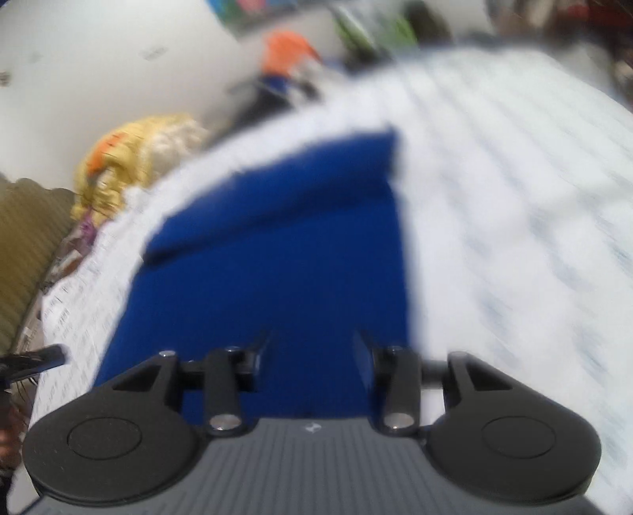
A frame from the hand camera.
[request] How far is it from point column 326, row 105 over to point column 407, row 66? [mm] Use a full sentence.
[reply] The distance from point column 326, row 105 to point column 407, row 66 is 267 mm.
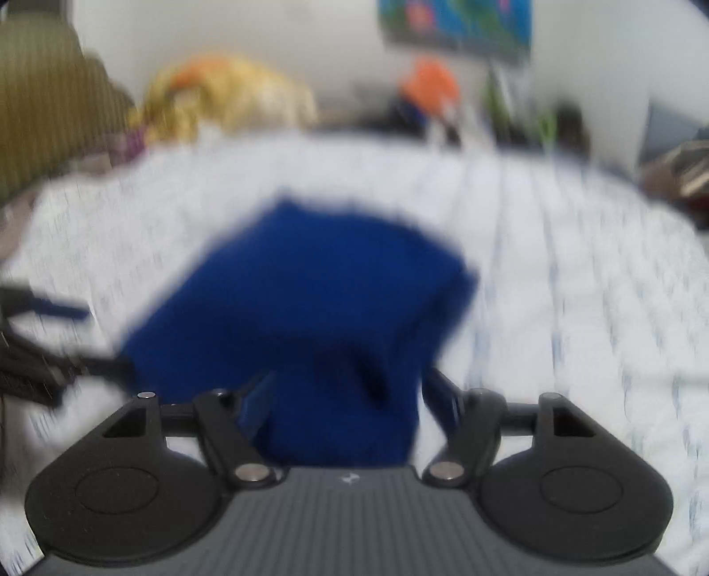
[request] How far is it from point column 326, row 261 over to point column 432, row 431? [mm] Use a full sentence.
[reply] The distance from point column 326, row 261 to point column 432, row 431 is 165 mm.
